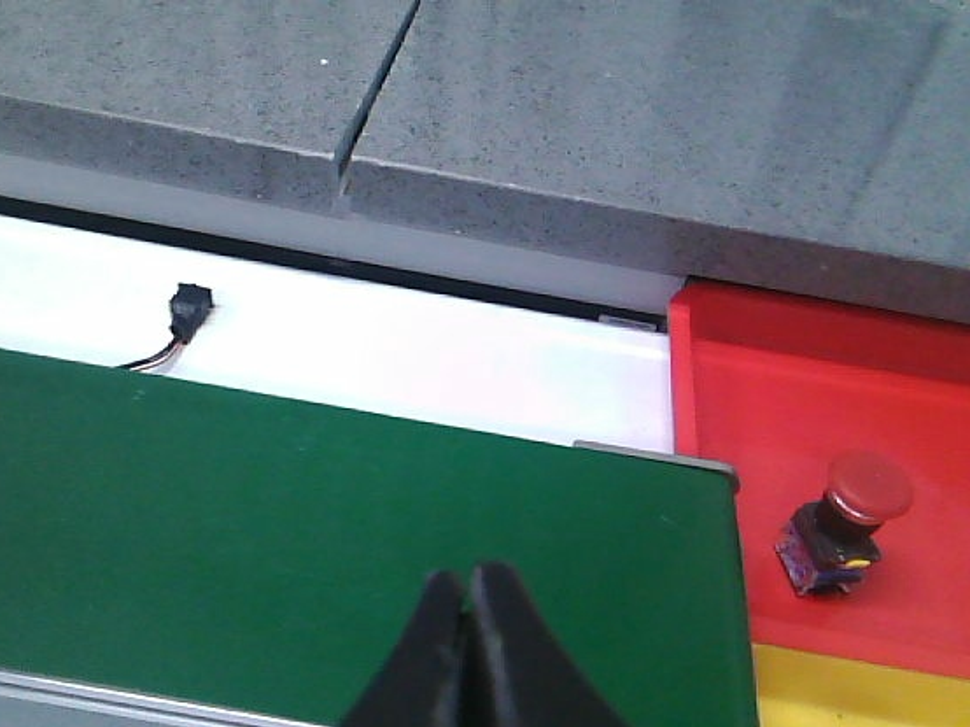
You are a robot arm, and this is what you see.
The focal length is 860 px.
What lateral direction in this image must the red button travel to become aligned with the gripper?

left

is the yellow tray seen at [843, 722] left of the gripper?

No.

In the image, is the yellow tray seen at [843, 722] down or up with respect to the red button?

down

